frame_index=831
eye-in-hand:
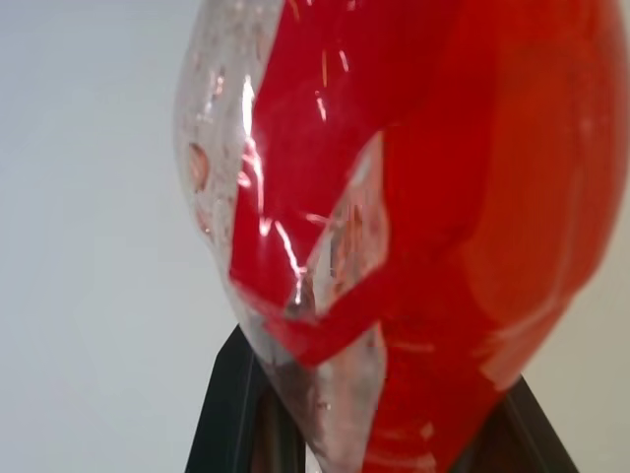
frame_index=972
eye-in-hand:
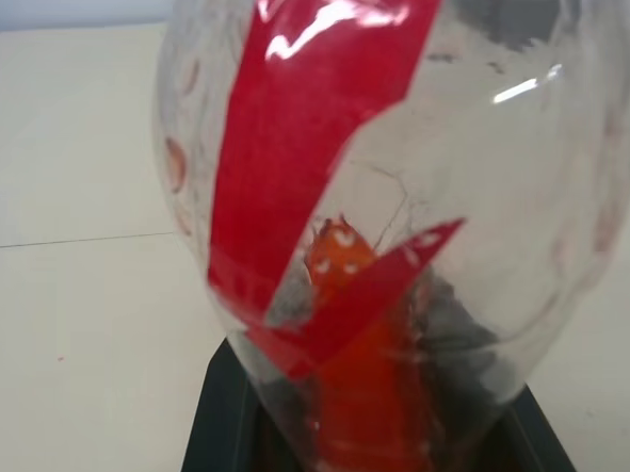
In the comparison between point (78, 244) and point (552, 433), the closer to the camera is point (552, 433).
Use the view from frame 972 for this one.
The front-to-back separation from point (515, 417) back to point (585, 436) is 0.058 m.
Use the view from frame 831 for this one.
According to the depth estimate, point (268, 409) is 0.062 m from the camera.
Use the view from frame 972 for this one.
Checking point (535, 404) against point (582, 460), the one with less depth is point (535, 404).
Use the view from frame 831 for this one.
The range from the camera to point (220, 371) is 0.069 m.
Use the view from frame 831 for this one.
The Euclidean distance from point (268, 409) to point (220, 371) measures 0.012 m.
